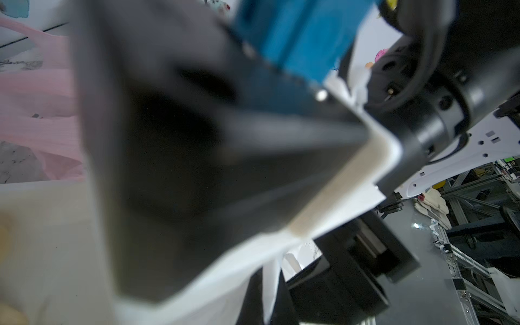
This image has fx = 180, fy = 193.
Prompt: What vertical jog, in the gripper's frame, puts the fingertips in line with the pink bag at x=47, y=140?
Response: 3.7 cm up

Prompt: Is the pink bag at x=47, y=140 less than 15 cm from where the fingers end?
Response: no

